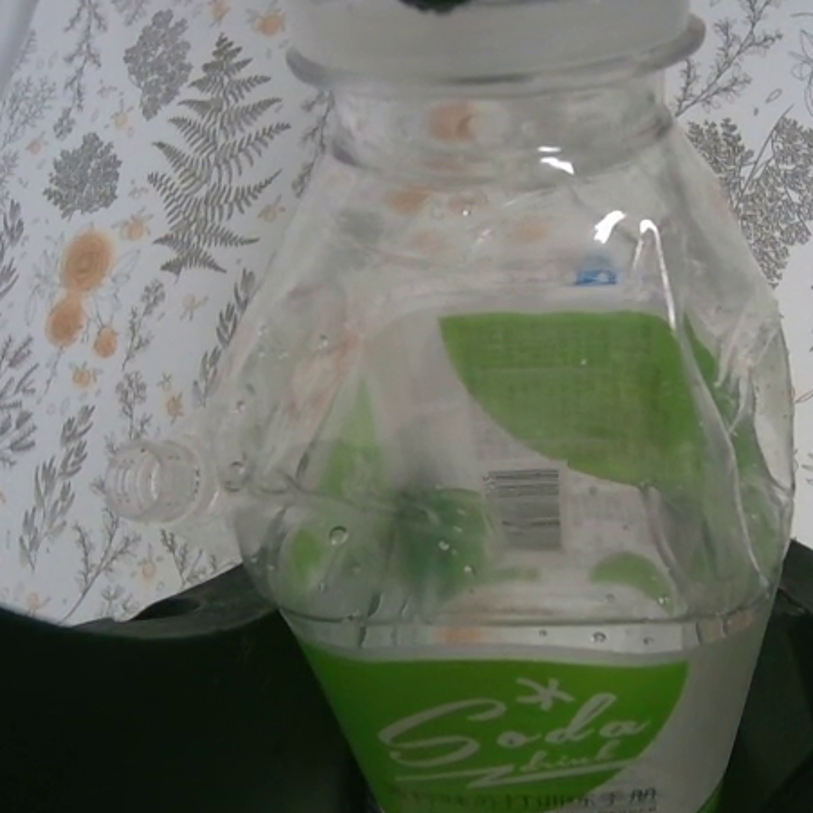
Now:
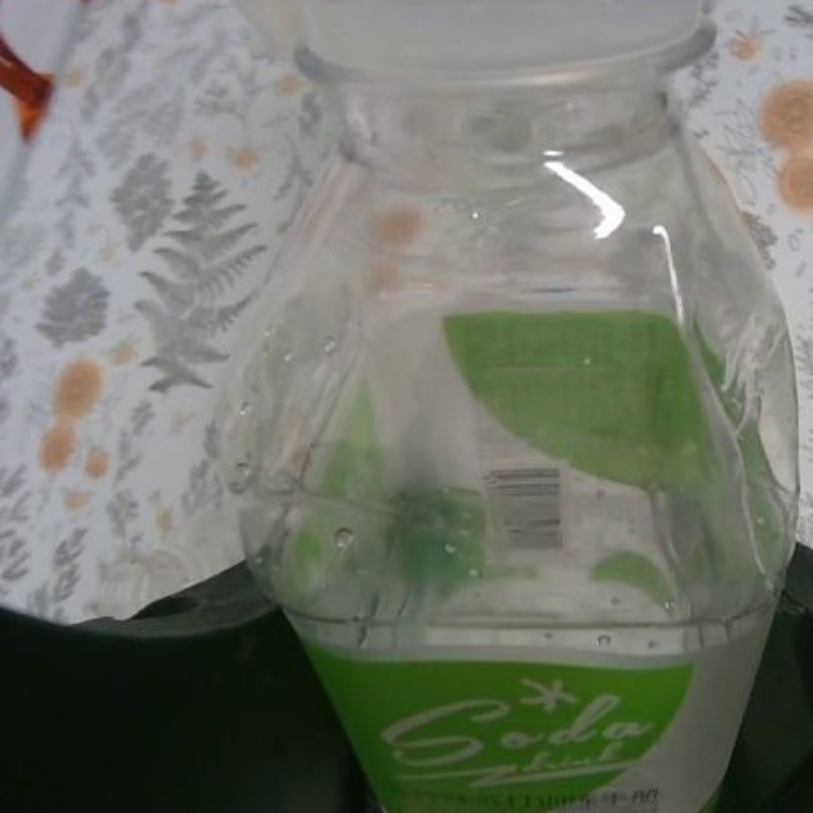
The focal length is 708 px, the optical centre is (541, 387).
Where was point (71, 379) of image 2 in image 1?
[80, 251]
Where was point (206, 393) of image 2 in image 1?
[220, 278]
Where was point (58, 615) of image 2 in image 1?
[65, 496]
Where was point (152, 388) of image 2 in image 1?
[164, 268]
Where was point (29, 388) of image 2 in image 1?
[37, 257]
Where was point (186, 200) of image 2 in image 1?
[205, 67]
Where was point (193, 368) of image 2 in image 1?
[208, 250]
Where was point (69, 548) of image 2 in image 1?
[76, 425]
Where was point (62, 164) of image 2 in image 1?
[72, 15]
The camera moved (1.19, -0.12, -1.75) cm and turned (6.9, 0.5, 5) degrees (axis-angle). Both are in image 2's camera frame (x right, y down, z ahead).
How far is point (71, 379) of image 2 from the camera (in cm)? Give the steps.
In image 1: (80, 251)
Lens distortion: small
Without the rotation = (80, 251) rotated by (-6.9, -0.5, -5) degrees = (71, 378)
Disparity in y = 378 - 379 = -1 px, too small to triangulate
Depth by eye ~ 47.9 cm
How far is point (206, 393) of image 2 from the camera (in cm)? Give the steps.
In image 1: (220, 278)
Lens distortion: small
Without the rotation = (220, 278) rotated by (-6.9, -0.5, -5) degrees = (211, 392)
Disparity in x = 211 - 206 = 5 px, too small to triangulate
Depth by eye ~ 44.4 cm
